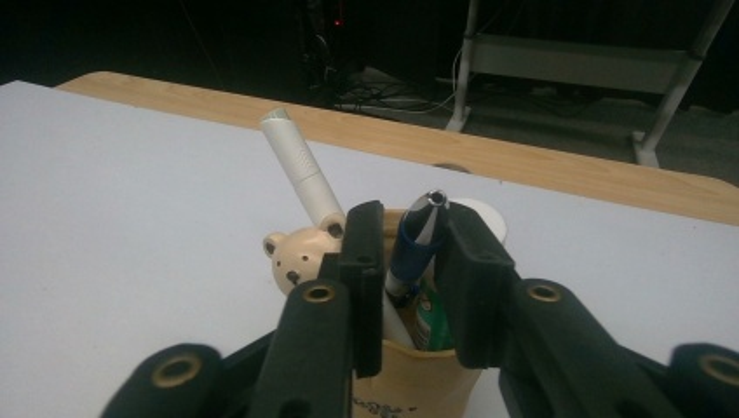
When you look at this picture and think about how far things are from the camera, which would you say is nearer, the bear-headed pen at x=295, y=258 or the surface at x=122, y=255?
In the comparison between the bear-headed pen at x=295, y=258 and the surface at x=122, y=255, the closer to the camera is the bear-headed pen at x=295, y=258.

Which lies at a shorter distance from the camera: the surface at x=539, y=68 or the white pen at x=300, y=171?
In the comparison between the surface at x=539, y=68 and the white pen at x=300, y=171, the closer to the camera is the white pen at x=300, y=171.

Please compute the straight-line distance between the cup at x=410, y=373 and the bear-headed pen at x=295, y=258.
A straight line from the cup at x=410, y=373 to the bear-headed pen at x=295, y=258 would be 4.6 centimeters long.

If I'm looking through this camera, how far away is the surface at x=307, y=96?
The image puts the surface at x=307, y=96 at a depth of 155.9 centimeters.

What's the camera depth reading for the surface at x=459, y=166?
The estimated depth of the surface at x=459, y=166 from the camera is 35.2 centimeters.

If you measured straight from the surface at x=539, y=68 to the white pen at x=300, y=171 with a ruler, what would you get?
The distance from the surface at x=539, y=68 to the white pen at x=300, y=171 is 159.7 centimeters.

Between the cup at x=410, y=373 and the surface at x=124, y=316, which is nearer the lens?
The surface at x=124, y=316 and the cup at x=410, y=373 differ in depth, and the closer of them is the cup at x=410, y=373.

